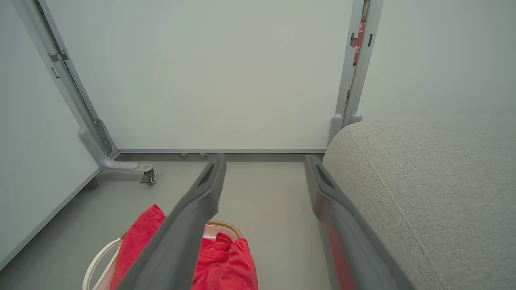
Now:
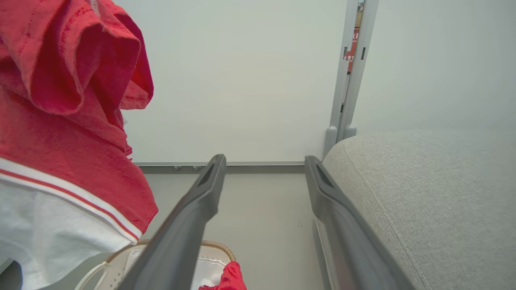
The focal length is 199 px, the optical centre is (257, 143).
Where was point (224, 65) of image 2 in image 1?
[231, 52]
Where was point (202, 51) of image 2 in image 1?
[210, 38]
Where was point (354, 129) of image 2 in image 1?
[360, 117]
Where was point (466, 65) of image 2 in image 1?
[474, 53]
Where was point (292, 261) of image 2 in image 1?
[297, 242]
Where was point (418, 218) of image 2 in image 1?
[419, 194]
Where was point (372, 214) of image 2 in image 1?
[375, 192]
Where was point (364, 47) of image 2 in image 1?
[371, 34]
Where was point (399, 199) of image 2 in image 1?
[401, 177]
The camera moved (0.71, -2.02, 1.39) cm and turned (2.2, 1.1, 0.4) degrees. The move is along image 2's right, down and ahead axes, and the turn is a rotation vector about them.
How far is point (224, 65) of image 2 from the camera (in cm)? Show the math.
Match in image 1: (231, 52)
Lens distortion: small
Without the rotation = (231, 52) rotated by (-2.2, -1.1, -0.4) degrees = (227, 61)
Shift in y = 61 - 65 = -4 px, too small to triangulate
Depth ≈ 63.7 cm
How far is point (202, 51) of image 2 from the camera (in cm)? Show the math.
Match in image 1: (210, 38)
Lens distortion: small
Without the rotation = (210, 38) rotated by (-2.2, -1.1, -0.4) degrees = (206, 47)
Shift in x = 206 - 202 = 4 px, too small to triangulate
Depth ≈ 61.6 cm
